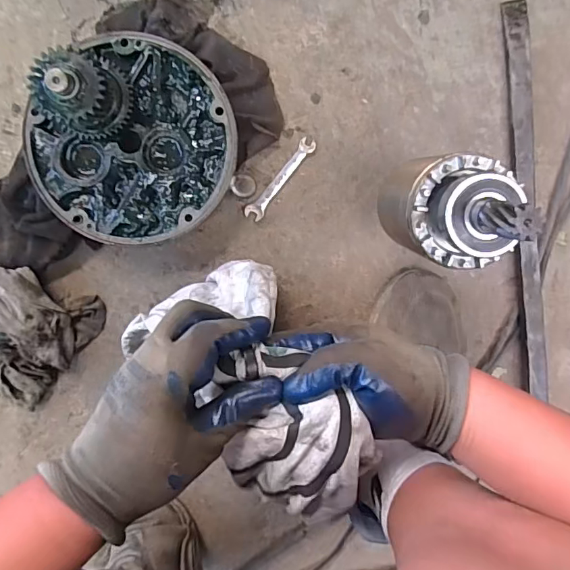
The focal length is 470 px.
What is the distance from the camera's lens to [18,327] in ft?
1.735

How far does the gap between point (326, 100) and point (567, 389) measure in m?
0.480

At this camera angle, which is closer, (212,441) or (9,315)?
(212,441)

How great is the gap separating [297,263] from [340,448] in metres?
0.279

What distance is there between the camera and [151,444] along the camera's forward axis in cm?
27.7

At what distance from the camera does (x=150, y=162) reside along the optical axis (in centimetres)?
50.0

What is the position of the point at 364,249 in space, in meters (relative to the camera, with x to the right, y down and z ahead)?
(0.097, -0.044, 0.568)

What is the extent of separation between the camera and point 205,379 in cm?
29.6

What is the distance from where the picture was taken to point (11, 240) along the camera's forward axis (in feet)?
1.768

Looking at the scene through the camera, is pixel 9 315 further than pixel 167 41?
Yes

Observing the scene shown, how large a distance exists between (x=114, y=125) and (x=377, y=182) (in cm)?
29.7

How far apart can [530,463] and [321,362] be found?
0.503 ft

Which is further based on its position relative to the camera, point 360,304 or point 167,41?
point 360,304

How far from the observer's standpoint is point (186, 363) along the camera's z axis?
28.7 cm

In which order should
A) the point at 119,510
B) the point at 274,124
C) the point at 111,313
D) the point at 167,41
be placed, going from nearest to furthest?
the point at 119,510 → the point at 167,41 → the point at 274,124 → the point at 111,313

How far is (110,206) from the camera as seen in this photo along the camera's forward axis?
0.504 m

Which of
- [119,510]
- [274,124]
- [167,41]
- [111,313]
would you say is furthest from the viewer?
[111,313]

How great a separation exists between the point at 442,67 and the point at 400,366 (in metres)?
0.385

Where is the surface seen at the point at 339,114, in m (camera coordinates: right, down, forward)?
(0.064, -0.200, 0.533)

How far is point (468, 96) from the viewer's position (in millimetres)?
533

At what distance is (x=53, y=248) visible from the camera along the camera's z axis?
0.526 m

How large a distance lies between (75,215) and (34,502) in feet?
1.000

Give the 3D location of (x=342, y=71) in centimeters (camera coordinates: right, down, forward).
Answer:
(6.6, -24.6, 52.2)
